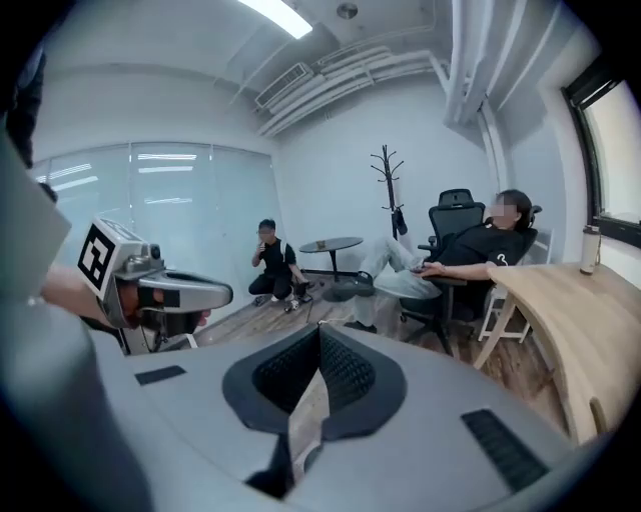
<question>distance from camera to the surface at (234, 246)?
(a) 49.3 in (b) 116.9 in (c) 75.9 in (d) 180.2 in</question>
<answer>(c)</answer>
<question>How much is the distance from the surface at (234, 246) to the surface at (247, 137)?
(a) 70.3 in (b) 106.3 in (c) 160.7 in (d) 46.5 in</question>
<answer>(a)</answer>
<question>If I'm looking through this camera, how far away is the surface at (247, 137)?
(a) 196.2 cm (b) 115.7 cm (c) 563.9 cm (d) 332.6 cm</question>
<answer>(a)</answer>
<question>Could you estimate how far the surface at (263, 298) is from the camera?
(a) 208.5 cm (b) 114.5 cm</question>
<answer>(a)</answer>
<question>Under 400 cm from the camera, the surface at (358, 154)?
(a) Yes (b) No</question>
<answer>(a)</answer>
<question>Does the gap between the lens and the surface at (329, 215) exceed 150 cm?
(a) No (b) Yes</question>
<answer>(b)</answer>
